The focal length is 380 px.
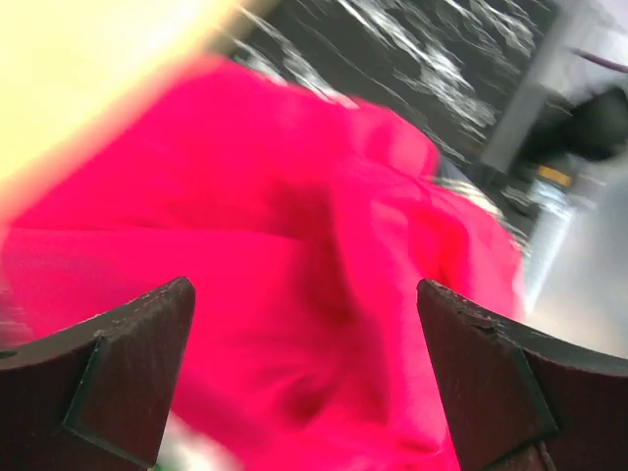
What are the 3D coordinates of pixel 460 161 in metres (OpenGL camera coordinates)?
(0.191, 0.102, -0.500)

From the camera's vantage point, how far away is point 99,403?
0.257 ft

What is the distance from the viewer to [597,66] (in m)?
0.597

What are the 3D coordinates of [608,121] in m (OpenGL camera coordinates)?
(0.325, 0.131, -0.419)

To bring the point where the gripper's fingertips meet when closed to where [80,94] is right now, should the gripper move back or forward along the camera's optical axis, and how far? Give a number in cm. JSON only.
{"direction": "forward", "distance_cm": 23.3}

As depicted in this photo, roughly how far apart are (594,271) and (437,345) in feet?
1.745

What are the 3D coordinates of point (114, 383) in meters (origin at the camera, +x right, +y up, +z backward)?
(-0.045, -0.032, -0.084)

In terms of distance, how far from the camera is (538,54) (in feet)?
1.867

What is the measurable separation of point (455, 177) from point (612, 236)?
0.416 metres

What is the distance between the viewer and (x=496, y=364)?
0.090 meters

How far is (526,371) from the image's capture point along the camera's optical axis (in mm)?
77

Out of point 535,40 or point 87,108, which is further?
point 535,40

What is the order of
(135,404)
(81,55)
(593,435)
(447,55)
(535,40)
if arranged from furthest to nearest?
1. (535,40)
2. (447,55)
3. (81,55)
4. (135,404)
5. (593,435)

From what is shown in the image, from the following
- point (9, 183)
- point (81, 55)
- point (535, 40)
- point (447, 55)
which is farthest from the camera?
point (535, 40)

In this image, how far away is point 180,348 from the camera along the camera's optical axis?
12.8 centimetres

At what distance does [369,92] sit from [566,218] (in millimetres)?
327

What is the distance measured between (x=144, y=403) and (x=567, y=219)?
59.0 cm

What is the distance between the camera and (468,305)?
112mm

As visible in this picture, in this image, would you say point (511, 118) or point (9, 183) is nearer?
point (9, 183)

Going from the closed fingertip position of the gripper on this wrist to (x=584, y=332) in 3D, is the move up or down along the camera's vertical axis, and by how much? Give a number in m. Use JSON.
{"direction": "down", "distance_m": 0.106}

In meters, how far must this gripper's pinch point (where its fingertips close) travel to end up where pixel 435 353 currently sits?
0.051

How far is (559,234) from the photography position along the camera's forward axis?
0.522 m

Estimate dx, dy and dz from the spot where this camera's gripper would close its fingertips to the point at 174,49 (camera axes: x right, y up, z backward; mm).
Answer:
(-152, 226, -265)

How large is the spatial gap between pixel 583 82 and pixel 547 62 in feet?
0.230

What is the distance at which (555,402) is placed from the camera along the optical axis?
6.8 centimetres

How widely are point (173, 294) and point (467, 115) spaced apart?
0.503 metres

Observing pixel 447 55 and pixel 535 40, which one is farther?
pixel 535 40
